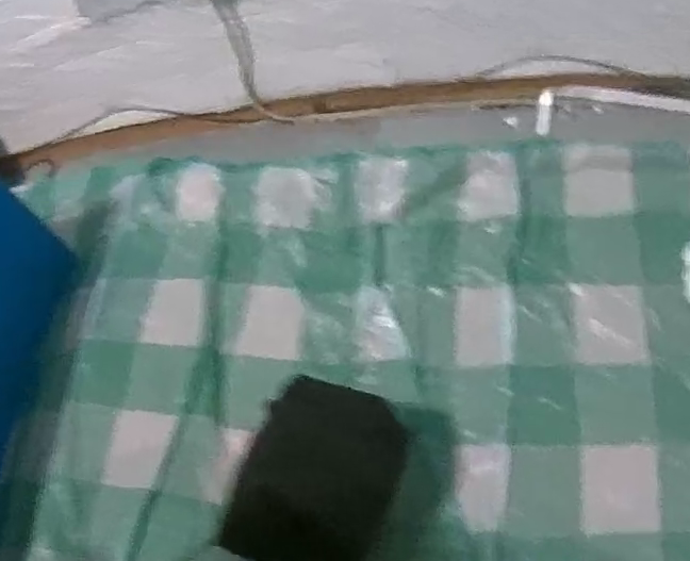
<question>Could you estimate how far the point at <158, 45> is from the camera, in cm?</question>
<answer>93.1 cm</answer>
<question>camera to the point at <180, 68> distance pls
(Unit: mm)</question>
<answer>963 mm</answer>
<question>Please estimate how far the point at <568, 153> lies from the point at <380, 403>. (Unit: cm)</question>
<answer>15.0 cm</answer>
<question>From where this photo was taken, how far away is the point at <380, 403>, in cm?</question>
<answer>22.6 cm</answer>
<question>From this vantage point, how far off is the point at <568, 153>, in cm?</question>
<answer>28.8 cm</answer>
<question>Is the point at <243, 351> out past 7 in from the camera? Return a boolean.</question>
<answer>true</answer>
